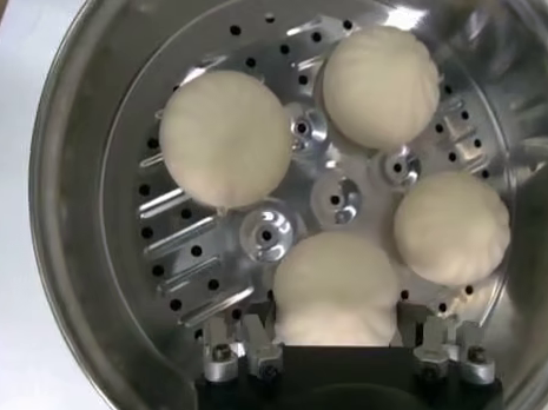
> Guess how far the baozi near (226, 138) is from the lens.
203 millimeters
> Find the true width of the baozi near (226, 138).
72 millimeters
